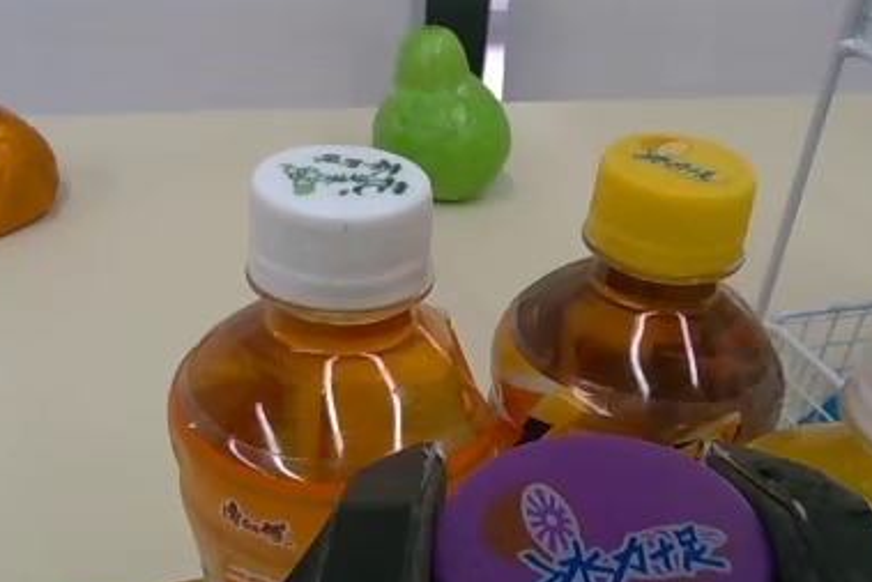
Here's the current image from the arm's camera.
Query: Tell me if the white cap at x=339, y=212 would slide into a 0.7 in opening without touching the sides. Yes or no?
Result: no
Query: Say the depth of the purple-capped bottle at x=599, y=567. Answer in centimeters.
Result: Maybe 7.7 cm.
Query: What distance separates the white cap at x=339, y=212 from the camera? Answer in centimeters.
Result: About 13.4 cm.
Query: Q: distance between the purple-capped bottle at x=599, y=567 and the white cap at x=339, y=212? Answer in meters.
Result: roughly 0.077 m
